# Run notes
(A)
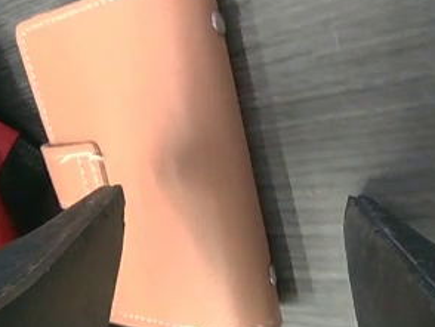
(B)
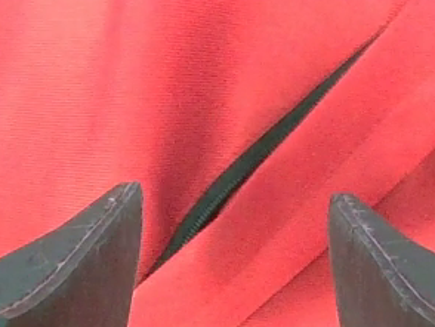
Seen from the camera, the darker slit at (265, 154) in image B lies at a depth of 8.4 inches.
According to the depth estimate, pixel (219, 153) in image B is 8.5 inches from the camera.
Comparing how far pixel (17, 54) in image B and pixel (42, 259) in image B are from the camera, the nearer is pixel (42, 259) in image B.
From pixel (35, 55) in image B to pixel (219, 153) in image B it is 3.3 inches.
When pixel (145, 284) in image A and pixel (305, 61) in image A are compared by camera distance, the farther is pixel (145, 284) in image A.
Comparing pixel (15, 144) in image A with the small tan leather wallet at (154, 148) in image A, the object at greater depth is pixel (15, 144) in image A.
